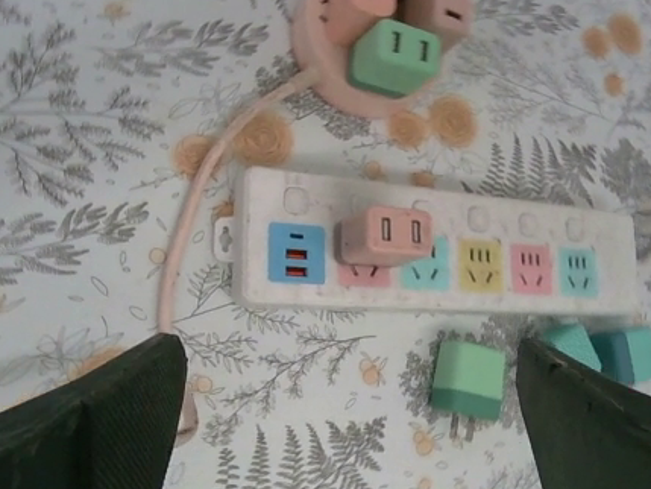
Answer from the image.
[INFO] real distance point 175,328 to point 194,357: 0.020 metres
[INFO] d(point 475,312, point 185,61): 0.240 metres
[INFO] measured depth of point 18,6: 0.339 metres
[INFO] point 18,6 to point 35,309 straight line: 0.169 metres
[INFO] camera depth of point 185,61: 0.369 metres
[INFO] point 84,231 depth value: 0.330 metres
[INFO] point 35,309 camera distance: 0.313 metres
